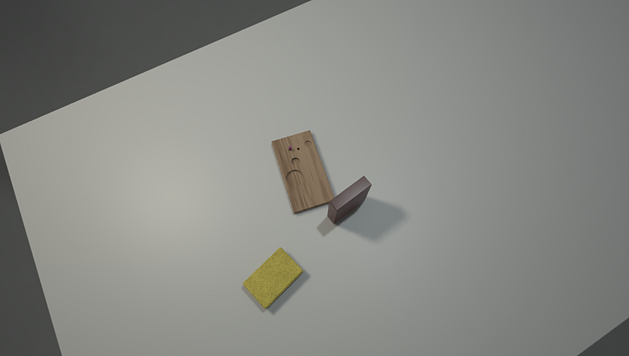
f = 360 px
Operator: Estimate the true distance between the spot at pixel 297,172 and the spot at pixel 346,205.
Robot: 16.9 cm.
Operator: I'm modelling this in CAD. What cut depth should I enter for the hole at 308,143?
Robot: 0.3 cm.
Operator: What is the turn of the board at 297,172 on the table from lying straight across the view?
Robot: 72°.
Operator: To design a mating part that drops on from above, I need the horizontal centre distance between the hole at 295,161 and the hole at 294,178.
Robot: 4.0 cm.
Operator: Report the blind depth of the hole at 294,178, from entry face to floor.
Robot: 0.6 cm.
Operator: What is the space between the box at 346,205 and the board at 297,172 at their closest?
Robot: 1.6 cm.
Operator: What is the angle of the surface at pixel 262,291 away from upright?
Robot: 90°.
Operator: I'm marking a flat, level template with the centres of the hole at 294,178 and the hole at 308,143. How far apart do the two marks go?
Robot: 8.9 cm.
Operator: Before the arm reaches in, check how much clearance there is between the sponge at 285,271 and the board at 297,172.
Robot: 8.0 cm.
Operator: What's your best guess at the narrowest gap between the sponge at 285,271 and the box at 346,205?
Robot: 11.5 cm.
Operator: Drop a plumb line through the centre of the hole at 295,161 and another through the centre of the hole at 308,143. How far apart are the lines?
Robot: 5.2 cm.
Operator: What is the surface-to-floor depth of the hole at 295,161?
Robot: 0.7 cm.
